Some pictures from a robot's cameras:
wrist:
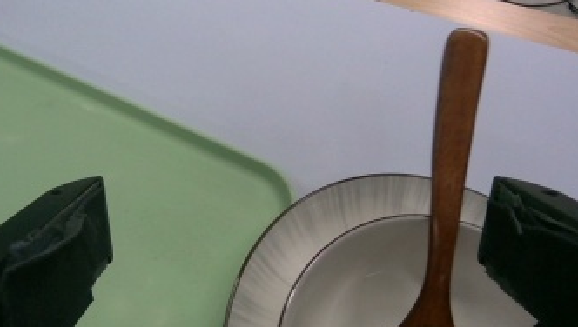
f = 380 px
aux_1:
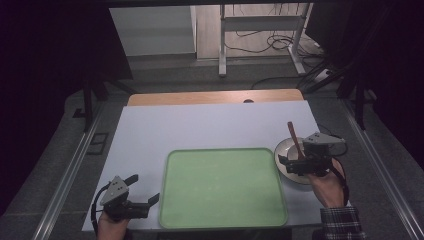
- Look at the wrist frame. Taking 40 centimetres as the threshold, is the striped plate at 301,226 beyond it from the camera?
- no
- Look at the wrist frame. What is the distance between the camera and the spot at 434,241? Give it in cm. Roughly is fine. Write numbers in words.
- fifteen centimetres
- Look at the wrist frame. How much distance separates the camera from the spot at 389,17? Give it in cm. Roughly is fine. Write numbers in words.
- thirty-seven centimetres
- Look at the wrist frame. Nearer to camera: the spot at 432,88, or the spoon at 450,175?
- the spoon at 450,175
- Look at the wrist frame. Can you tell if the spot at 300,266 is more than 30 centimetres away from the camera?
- no
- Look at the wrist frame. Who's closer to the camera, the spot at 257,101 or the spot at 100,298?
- the spot at 100,298
